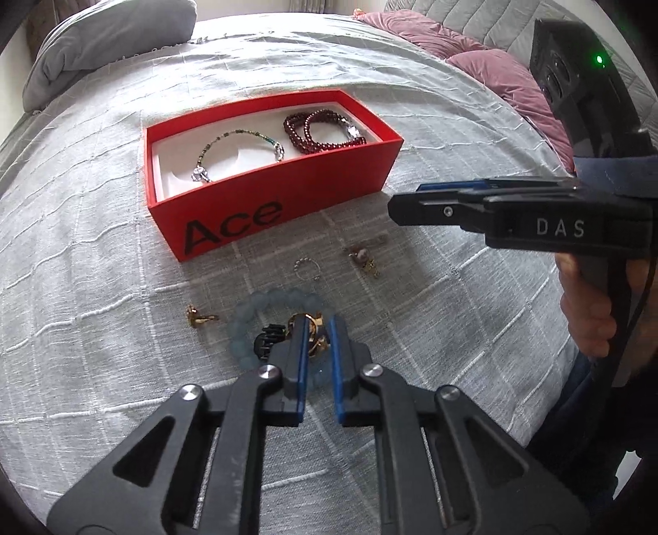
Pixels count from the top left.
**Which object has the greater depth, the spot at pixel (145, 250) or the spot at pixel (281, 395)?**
The spot at pixel (145, 250)

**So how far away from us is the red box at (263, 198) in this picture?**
14.9 cm

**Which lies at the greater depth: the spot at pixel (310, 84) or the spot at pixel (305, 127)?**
The spot at pixel (310, 84)

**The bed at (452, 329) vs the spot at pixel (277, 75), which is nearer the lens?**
The bed at (452, 329)

